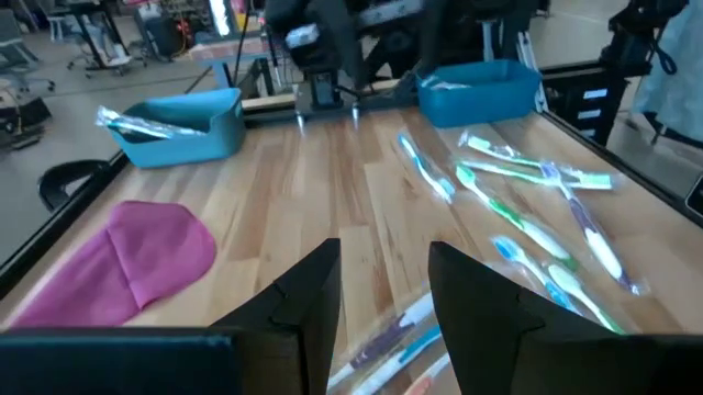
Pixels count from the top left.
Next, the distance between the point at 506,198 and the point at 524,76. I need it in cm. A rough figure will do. approx 31 cm
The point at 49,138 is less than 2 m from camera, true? No.
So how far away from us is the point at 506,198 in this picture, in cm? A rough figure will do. I'd say 42 cm.
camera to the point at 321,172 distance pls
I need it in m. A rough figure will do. It's roughly 0.52 m from the lens.
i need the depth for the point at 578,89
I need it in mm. It's about 695 mm away.
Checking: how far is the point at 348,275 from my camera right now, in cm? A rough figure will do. It's roughly 35 cm from the lens.
